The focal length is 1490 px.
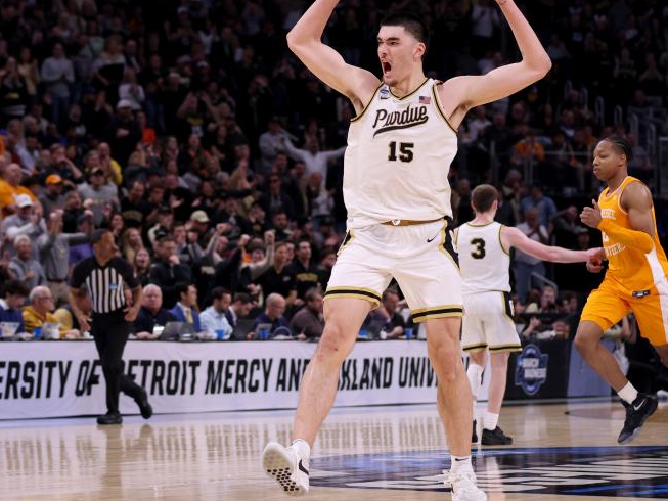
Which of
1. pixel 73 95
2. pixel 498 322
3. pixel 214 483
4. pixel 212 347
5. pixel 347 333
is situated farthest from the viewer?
pixel 73 95

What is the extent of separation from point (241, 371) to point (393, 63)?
37.5ft

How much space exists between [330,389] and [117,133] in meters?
14.7

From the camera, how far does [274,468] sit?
708 cm

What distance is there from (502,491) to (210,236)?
41.5 ft

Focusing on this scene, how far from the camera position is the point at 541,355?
72.5 feet

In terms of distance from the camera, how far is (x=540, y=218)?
2422 centimetres

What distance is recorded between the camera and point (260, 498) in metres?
8.34

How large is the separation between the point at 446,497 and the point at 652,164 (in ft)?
60.4

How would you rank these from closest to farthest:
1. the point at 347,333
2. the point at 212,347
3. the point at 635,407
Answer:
1. the point at 347,333
2. the point at 635,407
3. the point at 212,347

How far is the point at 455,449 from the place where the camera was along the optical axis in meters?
7.89

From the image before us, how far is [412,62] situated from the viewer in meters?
7.83

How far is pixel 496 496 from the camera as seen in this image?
8188 mm

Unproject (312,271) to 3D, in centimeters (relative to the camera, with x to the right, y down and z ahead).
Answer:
(-30, 29, 2078)

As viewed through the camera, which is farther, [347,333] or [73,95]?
[73,95]

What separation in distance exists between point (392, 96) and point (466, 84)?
15.9 inches

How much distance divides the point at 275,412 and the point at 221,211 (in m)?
3.64

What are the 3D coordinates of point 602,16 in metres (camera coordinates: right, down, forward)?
(5.43, -4.74, 29.84)

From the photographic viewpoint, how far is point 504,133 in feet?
84.5

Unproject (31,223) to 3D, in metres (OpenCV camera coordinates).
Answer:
(-3.71, -0.33, 18.44)

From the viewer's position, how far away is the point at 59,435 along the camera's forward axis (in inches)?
572

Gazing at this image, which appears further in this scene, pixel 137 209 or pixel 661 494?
pixel 137 209
